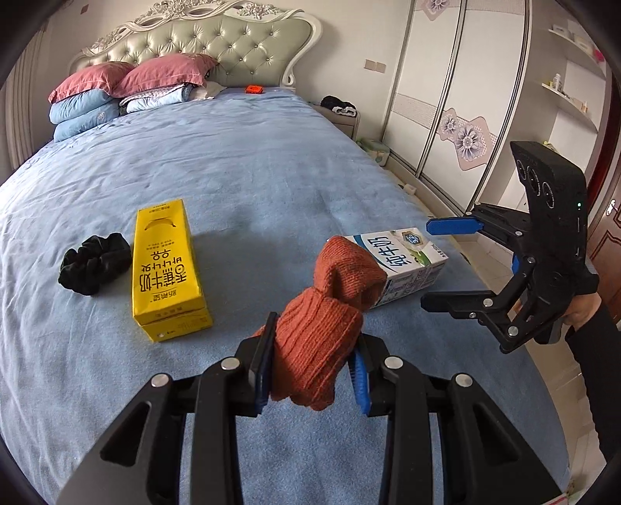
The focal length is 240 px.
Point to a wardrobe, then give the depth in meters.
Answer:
[446, 116], 1.204 meters

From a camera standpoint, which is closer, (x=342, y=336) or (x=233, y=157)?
(x=342, y=336)

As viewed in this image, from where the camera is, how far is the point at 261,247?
8.95 inches

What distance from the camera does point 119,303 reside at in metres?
0.15

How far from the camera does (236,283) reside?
0.625 feet

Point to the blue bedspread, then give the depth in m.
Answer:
(252,174), 0.339 m

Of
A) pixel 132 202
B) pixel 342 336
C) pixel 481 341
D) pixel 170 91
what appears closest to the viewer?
pixel 342 336

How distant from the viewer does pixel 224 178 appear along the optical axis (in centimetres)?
32.4

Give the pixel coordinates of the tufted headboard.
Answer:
(233, 47)

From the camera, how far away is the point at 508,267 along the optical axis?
1172 millimetres

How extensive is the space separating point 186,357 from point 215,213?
17.2cm

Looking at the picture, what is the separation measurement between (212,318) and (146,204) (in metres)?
0.21

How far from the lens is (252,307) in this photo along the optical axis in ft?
0.58

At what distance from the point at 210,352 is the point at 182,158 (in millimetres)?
381

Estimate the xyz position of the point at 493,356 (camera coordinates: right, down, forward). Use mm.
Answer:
(173, 92, 164)

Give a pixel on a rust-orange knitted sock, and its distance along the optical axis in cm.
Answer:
[341,272], 10.0 cm

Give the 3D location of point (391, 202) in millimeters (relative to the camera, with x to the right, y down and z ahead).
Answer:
(123, -88, 346)

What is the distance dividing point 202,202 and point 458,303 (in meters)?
0.29

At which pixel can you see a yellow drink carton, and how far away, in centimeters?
[167,268], 14.2 centimeters

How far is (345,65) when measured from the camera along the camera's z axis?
143.4 cm

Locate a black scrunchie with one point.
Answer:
(95, 263)

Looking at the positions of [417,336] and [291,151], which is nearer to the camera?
[417,336]

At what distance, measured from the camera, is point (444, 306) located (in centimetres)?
14.5
